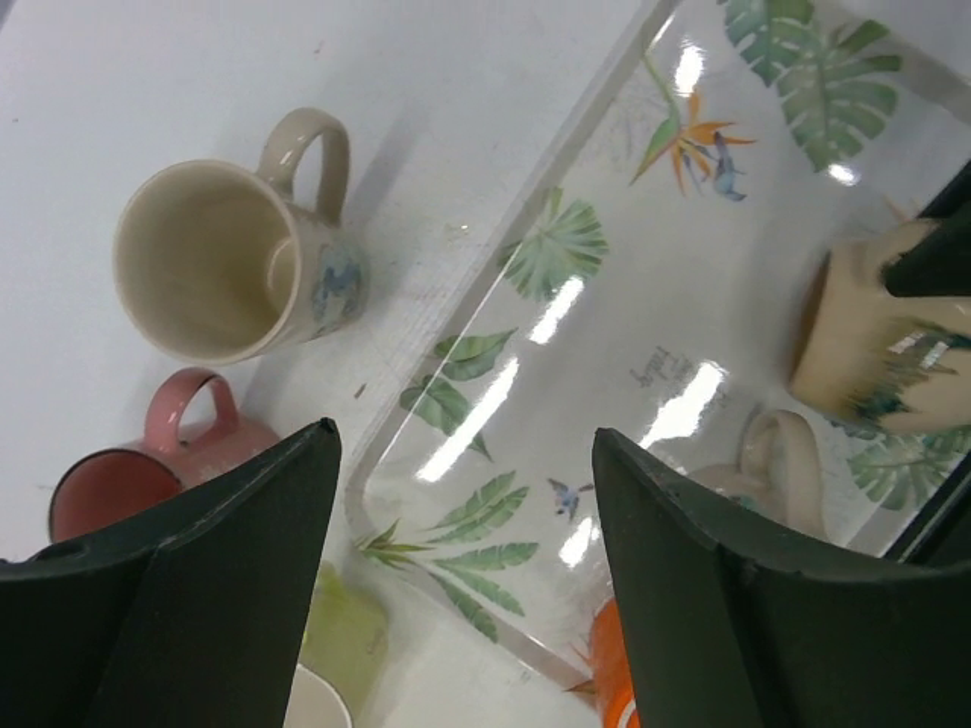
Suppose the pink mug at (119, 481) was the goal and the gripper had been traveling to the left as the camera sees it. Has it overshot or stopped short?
stopped short
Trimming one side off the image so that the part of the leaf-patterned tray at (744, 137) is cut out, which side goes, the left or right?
right
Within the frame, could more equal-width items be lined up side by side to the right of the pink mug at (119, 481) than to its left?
yes
